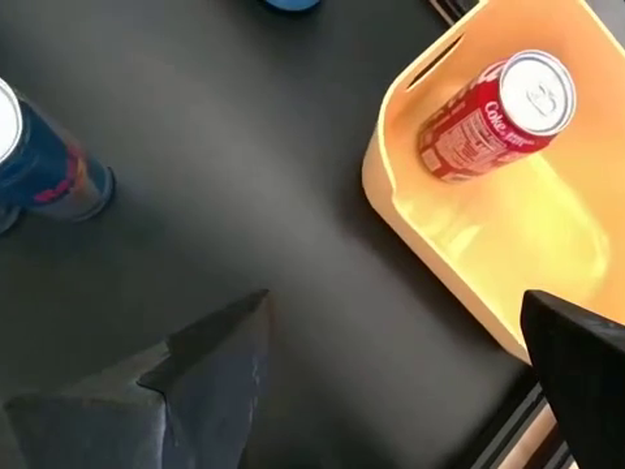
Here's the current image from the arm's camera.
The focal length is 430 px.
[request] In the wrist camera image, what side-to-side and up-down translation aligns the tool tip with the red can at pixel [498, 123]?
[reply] Shift it 7.6 cm to the right and 2.9 cm up.
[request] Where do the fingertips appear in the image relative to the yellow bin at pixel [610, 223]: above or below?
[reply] The fingertips appear below the yellow bin at pixel [610, 223] in the image.
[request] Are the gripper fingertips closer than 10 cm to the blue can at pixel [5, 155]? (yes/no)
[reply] No
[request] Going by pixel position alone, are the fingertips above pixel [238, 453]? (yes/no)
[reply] Yes.
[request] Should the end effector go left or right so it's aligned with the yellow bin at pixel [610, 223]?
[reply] Right for the yellow bin.
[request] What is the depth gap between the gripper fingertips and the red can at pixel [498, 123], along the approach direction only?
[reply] Roughly 17.3 cm ahead of the tips.
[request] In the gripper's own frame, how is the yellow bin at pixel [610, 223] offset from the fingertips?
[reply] Measured from the fingertips in the gripper's own frame, the yellow bin at pixel [610, 223] lies 22.0 cm to the right, 7.0 cm down and 27.1 cm forward.
